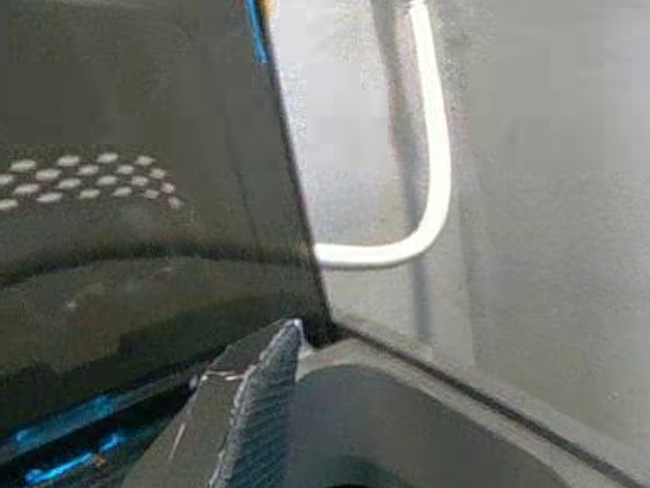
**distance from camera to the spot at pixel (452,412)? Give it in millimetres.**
359 millimetres or so.

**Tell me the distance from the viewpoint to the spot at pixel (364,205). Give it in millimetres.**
Approximately 692 millimetres.

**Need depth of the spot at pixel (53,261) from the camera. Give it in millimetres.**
Roughly 348 millimetres.

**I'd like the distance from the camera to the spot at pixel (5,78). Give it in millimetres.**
Roughly 319 millimetres from the viewpoint.

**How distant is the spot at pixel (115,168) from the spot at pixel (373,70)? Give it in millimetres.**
Just about 374 millimetres.

